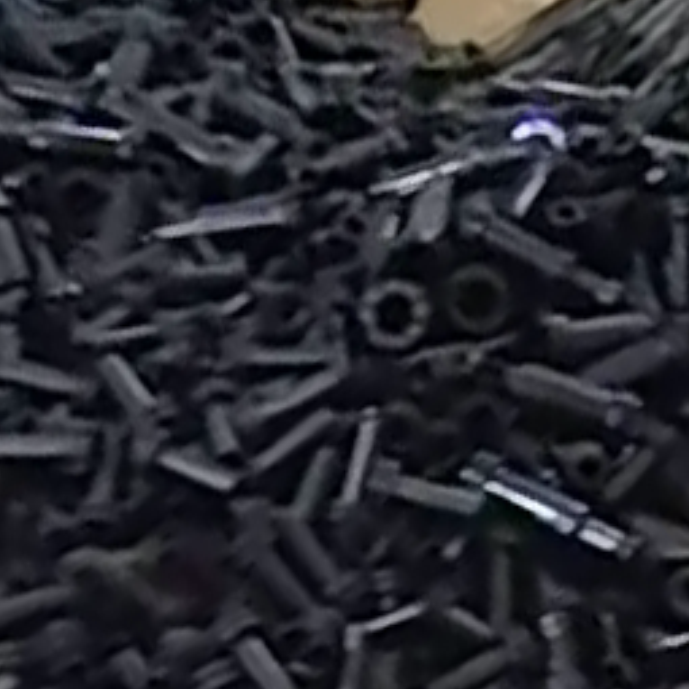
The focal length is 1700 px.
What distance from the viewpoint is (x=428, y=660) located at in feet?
1.822

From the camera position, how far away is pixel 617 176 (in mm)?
684

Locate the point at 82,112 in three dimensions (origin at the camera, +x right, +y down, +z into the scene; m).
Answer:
(-0.114, -0.100, 0.750)

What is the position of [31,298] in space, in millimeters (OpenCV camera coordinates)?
(-117, -17, 636)

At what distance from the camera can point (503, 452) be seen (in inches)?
23.40

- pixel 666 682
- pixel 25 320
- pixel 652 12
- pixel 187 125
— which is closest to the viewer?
pixel 666 682

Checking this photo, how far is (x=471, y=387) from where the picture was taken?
60.2cm

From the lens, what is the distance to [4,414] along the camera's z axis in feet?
1.930

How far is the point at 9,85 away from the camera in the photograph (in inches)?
30.28

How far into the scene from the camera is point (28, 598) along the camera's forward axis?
1.735ft

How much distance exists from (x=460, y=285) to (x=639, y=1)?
52.7cm

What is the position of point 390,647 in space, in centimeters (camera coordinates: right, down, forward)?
(1.5, 9.7, 54.0)

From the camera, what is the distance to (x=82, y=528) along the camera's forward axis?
0.544 m

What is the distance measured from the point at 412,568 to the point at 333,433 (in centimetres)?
5.5

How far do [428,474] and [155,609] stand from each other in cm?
11.2

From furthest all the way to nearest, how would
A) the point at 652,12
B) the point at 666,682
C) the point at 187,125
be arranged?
the point at 652,12
the point at 187,125
the point at 666,682

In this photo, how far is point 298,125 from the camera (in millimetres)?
729

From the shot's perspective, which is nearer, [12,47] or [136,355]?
[136,355]

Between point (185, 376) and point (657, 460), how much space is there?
172mm

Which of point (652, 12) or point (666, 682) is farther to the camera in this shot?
point (652, 12)

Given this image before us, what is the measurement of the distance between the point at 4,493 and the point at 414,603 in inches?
5.60

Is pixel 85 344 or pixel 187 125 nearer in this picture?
pixel 85 344

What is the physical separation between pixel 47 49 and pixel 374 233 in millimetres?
237
